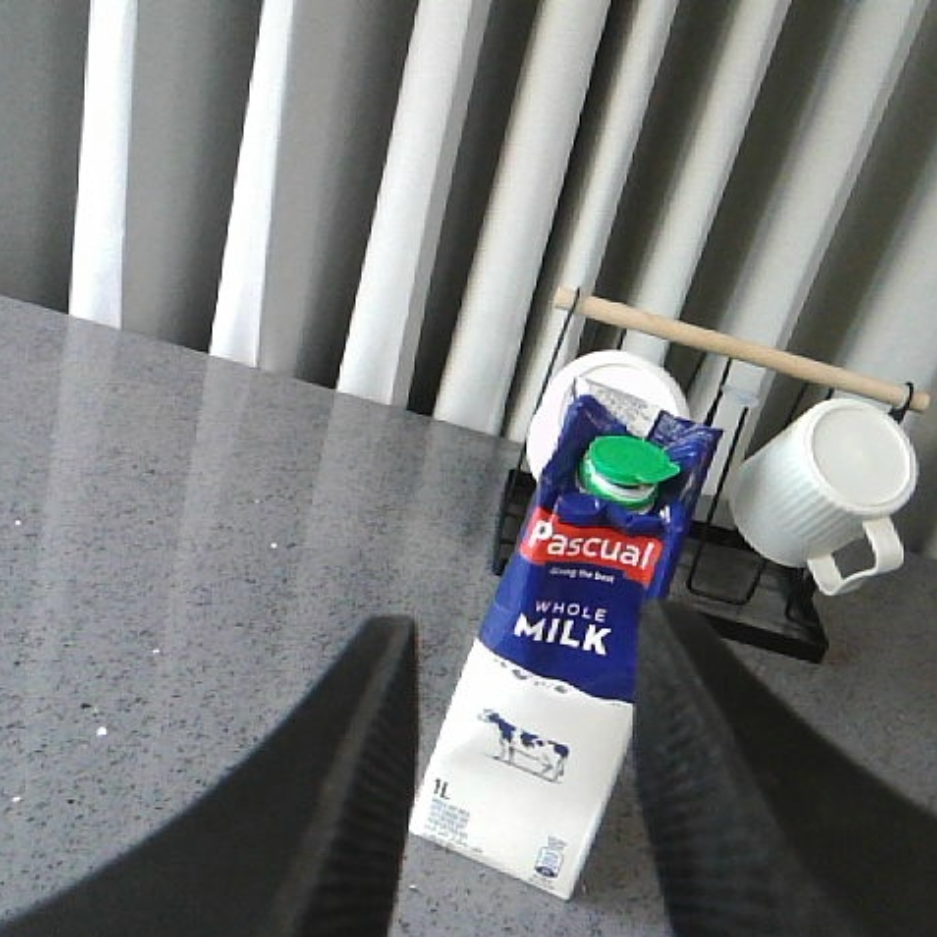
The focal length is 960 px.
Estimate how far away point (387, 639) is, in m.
0.106
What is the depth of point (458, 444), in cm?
77.2
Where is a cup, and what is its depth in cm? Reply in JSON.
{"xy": [826, 486], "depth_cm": 55.8}
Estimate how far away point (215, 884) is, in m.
0.065
